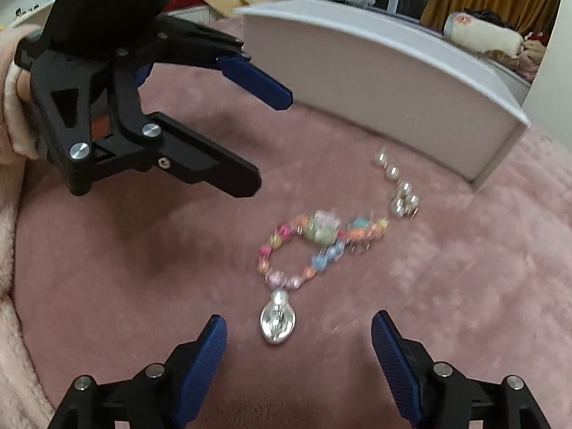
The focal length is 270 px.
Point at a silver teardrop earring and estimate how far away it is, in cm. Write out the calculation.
Location: (278, 321)
Edges: (259, 317), (295, 317)
Apparent size = 295 - 259 = 36 px
Actual size ≈ 2.0 cm
Distance from the camera = focal length · actual size / apparent size = 270 · 2.0 / 36 = 15.0 cm
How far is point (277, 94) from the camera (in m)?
0.163
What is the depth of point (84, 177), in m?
0.067
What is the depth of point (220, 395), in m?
0.117
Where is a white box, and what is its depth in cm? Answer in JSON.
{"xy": [388, 84], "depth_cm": 19.6}
